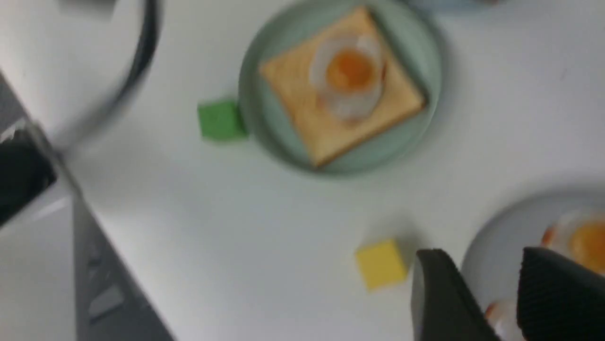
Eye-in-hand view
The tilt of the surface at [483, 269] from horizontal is 6 degrees.
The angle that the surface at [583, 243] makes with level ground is 21 degrees.
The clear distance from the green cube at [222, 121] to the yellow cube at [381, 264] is 15 cm.
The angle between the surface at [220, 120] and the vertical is 89 degrees.
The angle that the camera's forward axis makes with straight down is 16 degrees.
